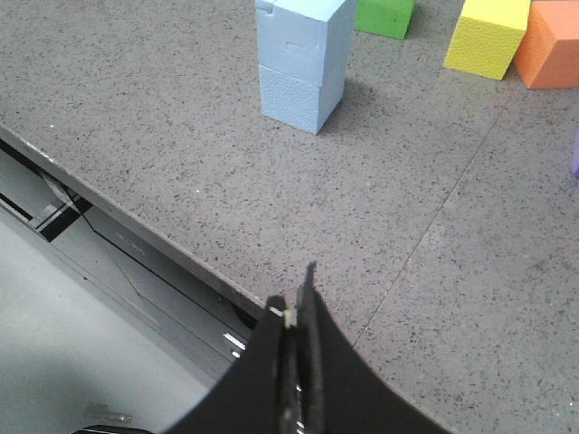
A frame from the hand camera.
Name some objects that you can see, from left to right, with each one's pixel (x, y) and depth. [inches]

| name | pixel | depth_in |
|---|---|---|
| light blue block | [298, 103] | 15.7 |
| light blue block | [308, 41] | 13.4 |
| yellow block | [488, 34] | 16.9 |
| orange block | [547, 56] | 16.6 |

